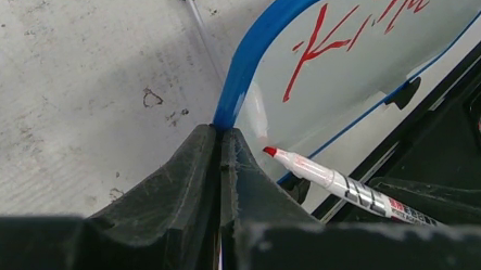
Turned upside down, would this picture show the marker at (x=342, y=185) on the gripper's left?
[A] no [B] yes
B

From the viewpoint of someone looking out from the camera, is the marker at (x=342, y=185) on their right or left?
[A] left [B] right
B

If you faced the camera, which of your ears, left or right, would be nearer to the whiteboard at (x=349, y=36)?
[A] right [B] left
B

